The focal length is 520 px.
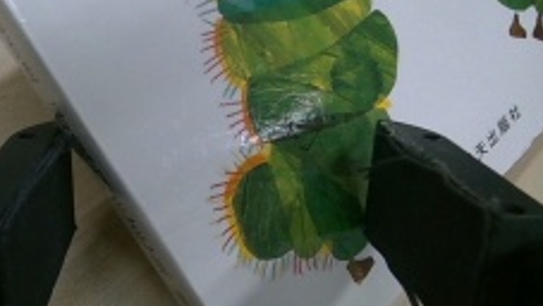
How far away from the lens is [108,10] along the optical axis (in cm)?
7.3

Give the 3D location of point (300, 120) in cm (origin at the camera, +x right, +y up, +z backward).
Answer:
(0.5, 0.6, -9.4)

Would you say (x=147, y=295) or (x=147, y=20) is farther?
(x=147, y=295)

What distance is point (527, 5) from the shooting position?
0.491ft

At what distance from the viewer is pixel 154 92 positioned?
0.08 meters

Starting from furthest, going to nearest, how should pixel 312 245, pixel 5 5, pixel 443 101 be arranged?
pixel 443 101 > pixel 312 245 > pixel 5 5

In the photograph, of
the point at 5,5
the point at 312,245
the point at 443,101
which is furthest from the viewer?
the point at 443,101

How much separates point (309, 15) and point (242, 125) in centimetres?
3.0

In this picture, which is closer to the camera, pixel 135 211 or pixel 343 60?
pixel 135 211

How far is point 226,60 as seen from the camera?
85mm

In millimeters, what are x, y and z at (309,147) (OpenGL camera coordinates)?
(6, 1, -95)

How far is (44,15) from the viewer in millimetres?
72

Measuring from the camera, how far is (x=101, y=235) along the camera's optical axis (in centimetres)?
11.3

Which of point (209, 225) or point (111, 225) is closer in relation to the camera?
point (209, 225)

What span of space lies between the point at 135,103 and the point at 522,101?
113 millimetres

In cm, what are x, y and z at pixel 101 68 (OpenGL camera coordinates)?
(-2.5, 1.2, -7.3)

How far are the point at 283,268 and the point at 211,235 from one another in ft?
0.05

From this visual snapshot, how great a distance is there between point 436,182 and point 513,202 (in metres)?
0.01

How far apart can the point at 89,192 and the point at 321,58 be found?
0.06 metres

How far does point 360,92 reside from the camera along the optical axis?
0.10 m

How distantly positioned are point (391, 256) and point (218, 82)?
1.68 inches

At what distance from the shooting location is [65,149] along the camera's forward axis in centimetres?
8.2

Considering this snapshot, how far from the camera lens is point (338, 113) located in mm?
98
